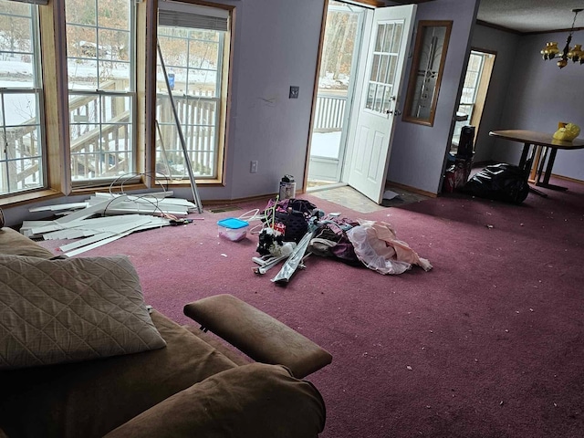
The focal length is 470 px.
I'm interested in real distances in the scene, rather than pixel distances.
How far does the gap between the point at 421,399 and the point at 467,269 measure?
5.46 feet

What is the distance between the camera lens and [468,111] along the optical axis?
7.52 meters

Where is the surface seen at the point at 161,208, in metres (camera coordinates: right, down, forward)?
(-1.09, -0.09, 3.92)

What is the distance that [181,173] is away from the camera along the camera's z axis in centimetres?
438

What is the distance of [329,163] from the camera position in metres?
5.83

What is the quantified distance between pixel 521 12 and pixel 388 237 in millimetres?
4021

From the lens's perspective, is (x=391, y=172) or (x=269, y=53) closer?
(x=269, y=53)

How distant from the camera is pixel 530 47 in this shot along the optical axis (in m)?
7.36

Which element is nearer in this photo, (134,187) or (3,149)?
(3,149)

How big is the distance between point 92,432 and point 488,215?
461cm

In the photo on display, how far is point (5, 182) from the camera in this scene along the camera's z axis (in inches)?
136

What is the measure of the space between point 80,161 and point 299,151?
211cm

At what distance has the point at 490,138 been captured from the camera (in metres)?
7.82

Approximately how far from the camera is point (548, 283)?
338 centimetres

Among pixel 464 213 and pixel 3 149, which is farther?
pixel 464 213

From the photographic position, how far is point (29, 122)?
347 centimetres

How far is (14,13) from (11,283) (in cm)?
272

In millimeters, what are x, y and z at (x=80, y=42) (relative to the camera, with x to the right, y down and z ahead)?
(-1600, -1338, 3539)

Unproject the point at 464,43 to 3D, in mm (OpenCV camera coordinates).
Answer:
(1839, -1868, 4969)

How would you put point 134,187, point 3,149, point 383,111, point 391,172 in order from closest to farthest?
point 3,149 < point 134,187 < point 383,111 < point 391,172

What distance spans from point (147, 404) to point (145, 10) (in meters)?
3.30

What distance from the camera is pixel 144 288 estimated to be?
273 cm

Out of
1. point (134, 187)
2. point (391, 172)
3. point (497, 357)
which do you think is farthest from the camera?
point (391, 172)
